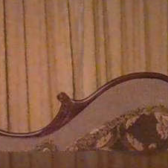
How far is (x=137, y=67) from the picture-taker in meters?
2.491

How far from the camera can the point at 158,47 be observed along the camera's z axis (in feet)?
8.234

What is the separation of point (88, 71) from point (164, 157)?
1808mm

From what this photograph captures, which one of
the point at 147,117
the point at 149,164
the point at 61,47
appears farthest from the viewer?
the point at 61,47

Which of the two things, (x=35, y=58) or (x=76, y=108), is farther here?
(x=35, y=58)

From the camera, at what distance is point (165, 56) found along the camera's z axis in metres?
2.508

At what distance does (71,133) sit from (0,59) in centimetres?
100.6

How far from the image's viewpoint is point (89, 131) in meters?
1.704

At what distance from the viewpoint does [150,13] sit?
251.8 cm

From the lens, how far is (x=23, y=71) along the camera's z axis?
96.60 inches

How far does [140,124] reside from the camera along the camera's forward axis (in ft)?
5.420

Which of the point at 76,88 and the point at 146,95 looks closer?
the point at 146,95

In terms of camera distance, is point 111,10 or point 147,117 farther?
point 111,10

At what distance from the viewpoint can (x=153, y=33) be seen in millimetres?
2512

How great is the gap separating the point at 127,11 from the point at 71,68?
638mm

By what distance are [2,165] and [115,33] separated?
6.638ft

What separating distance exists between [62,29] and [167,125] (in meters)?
1.227

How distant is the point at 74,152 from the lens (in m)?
0.716

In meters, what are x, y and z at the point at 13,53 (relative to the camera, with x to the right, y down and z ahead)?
(-0.603, -0.265, 2.454)

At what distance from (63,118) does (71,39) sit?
0.795m

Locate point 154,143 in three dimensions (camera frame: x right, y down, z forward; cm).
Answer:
(37.4, 32.2, 160.8)

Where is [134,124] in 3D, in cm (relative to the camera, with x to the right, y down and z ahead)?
(27.1, 22.6, 165.5)

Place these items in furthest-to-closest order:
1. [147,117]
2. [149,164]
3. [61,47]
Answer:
[61,47]
[147,117]
[149,164]
